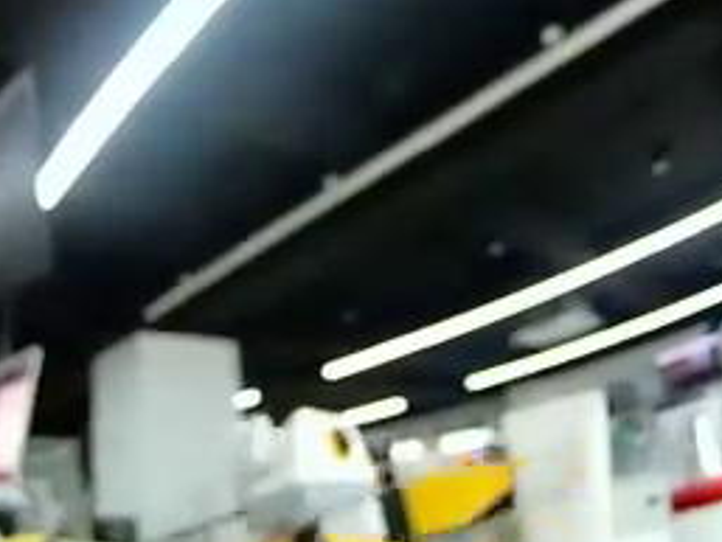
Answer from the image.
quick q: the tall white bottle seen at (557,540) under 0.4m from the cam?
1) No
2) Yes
2
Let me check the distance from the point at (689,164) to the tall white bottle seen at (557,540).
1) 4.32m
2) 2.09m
1
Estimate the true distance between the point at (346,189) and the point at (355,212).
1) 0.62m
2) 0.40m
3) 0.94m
2
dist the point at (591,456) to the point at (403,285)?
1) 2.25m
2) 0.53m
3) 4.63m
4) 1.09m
3
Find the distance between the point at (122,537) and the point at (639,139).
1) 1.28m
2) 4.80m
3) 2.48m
2
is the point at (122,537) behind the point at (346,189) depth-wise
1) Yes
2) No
1
